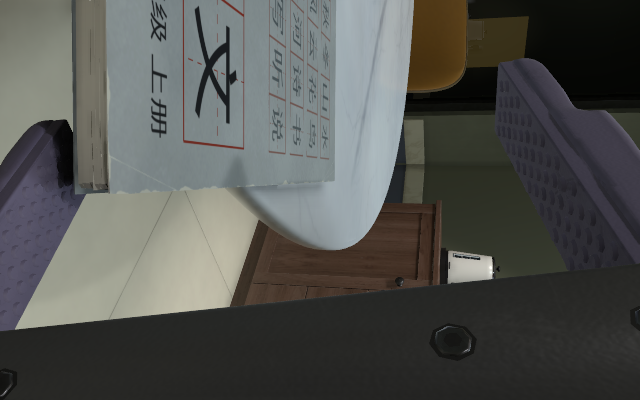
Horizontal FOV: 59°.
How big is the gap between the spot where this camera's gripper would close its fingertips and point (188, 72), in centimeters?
4.1

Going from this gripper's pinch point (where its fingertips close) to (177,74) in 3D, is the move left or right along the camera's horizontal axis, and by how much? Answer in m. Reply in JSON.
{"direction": "left", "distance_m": 0.032}

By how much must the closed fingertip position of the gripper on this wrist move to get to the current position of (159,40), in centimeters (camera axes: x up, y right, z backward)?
(2.3, -3.4, -0.3)

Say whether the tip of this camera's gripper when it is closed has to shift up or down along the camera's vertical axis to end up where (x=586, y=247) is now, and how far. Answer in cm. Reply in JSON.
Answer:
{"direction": "down", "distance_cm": 2.8}

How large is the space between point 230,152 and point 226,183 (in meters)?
0.012

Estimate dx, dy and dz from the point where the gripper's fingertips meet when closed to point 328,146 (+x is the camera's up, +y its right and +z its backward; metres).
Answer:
(0.014, 0.015, -0.214)

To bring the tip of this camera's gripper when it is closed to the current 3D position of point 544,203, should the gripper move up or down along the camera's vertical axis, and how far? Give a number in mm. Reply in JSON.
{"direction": "down", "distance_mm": 21}

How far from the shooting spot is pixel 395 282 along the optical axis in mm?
2127

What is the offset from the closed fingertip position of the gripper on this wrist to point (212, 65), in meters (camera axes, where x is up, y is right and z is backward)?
(0.024, -0.026, -0.037)

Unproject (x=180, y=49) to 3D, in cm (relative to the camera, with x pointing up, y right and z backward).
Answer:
(4.4, -4.1, -16.6)

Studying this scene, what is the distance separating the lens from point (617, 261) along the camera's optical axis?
0.288 ft

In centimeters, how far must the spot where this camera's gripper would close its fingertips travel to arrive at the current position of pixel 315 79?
18.3

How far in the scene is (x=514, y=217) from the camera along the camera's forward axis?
2.850 m

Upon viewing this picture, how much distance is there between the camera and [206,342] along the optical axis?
0.064m

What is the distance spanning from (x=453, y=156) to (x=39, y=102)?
2347 millimetres

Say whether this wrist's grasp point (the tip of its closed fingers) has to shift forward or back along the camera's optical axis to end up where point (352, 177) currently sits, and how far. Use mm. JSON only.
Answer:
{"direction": "forward", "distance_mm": 355}

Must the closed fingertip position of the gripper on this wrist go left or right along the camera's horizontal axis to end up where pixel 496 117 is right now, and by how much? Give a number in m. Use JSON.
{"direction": "right", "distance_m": 0.055}

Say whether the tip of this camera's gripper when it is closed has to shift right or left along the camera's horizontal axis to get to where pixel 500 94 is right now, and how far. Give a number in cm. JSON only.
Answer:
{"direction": "right", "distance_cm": 5.5}

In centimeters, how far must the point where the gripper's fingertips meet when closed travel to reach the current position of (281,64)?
12.0

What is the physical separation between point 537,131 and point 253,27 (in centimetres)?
14.0
